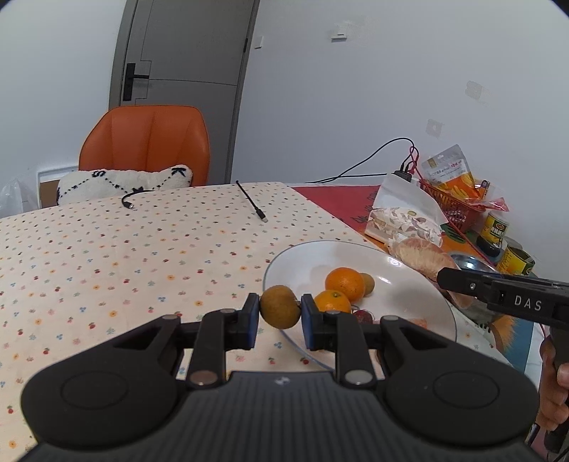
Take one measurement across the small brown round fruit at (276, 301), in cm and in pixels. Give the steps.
Actual size ≈ 2.6 cm
Opposite edges: (270, 287), (287, 328)
Size in the image = √((287 - 270)² + (328 - 287)²) = 44 px
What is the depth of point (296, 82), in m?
1.21
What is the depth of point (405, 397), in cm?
4.8
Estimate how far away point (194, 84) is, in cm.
142.4
